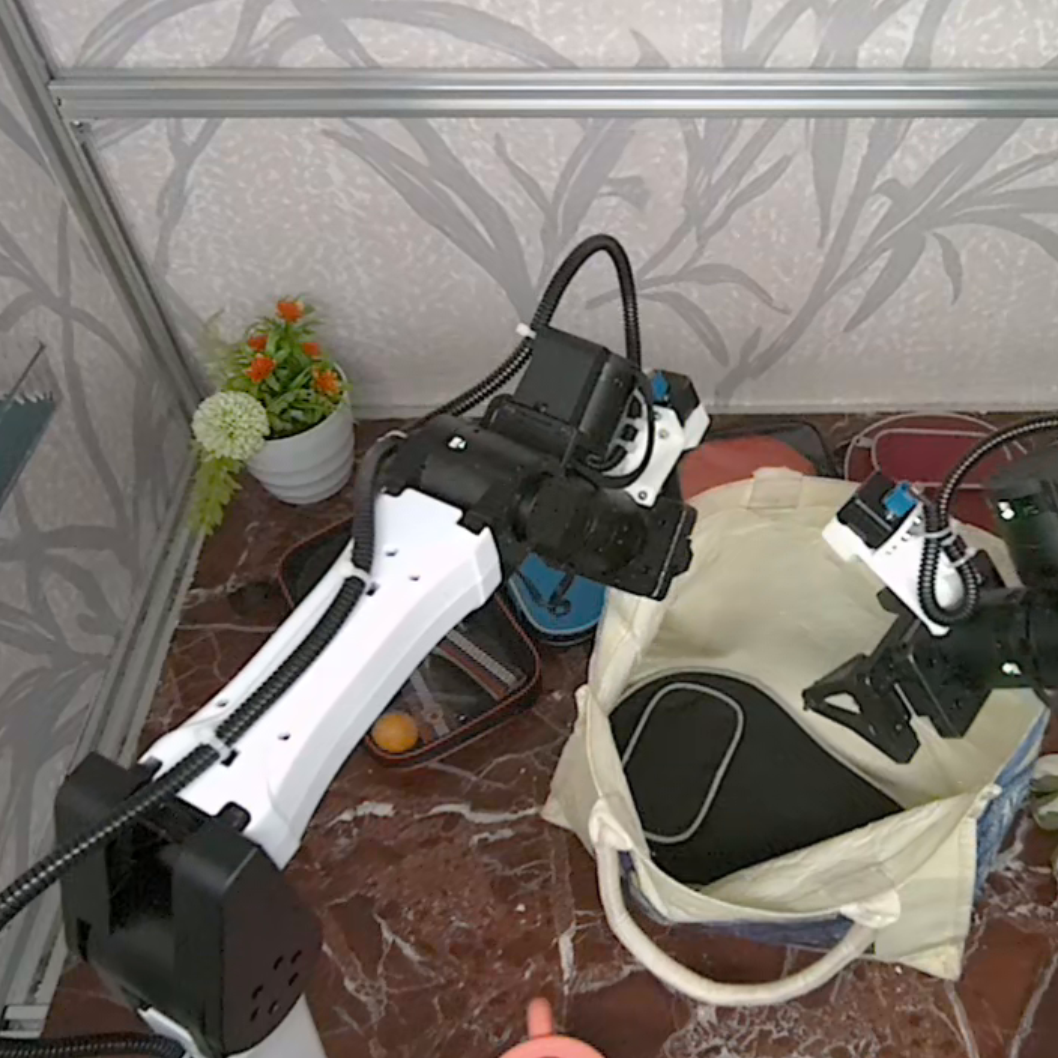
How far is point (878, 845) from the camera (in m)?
0.698
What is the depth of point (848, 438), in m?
1.187
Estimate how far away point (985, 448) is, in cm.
60.2
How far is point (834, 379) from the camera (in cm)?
124.4
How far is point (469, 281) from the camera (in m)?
1.146
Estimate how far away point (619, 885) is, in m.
0.722
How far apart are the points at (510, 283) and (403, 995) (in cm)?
67.6
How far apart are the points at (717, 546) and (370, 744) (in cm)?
35.5
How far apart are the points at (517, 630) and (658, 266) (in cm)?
39.9
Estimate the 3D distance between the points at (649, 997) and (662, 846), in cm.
11.1
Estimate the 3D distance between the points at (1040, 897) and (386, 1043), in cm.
52.0
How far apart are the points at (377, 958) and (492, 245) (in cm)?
66.3
